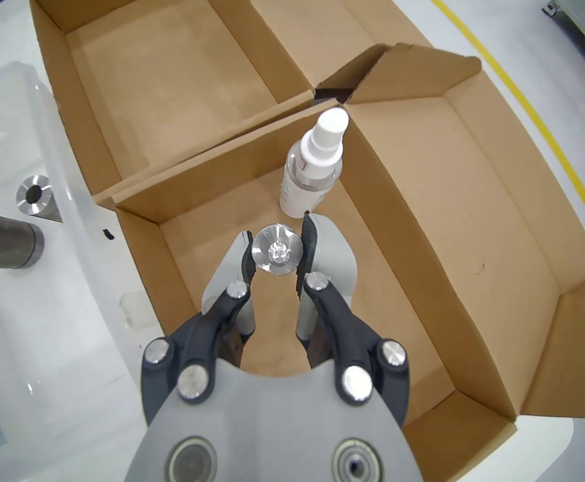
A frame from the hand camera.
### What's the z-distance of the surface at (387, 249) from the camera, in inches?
It's 9.2in away.

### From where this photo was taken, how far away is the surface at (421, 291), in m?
About 0.211m from the camera.

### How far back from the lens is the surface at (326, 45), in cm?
It's 23.3cm away.

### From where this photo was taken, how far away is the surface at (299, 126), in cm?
About 19.9cm.

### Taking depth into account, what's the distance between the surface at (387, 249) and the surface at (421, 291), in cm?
roughly 5.3cm

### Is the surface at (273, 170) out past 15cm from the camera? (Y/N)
Y

